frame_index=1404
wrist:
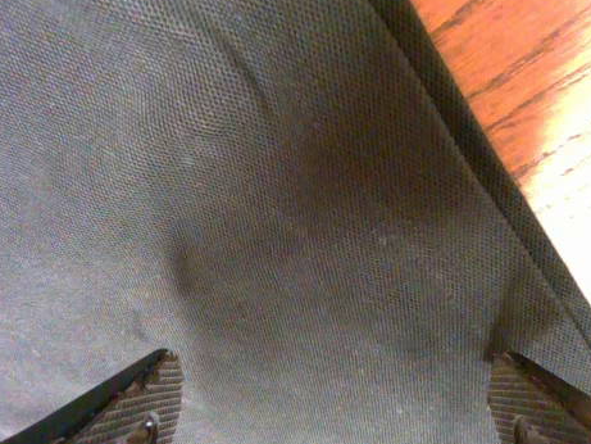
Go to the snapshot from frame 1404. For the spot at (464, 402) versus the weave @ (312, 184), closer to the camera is the weave @ (312, 184).
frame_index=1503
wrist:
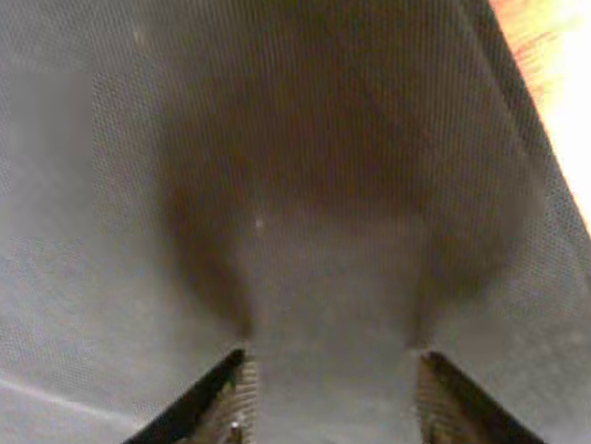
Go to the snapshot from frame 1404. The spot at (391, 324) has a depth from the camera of 0.10 m.
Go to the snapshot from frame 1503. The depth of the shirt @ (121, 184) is 0.09 m.
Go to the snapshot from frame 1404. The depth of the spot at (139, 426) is 0.08 m.
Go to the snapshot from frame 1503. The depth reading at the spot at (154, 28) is 0.08 m.
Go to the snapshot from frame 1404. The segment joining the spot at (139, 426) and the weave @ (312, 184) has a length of 0.06 m.
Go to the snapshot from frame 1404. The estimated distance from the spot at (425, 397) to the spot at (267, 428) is 0.06 m.
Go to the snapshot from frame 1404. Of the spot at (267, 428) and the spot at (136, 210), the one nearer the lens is the spot at (136, 210).
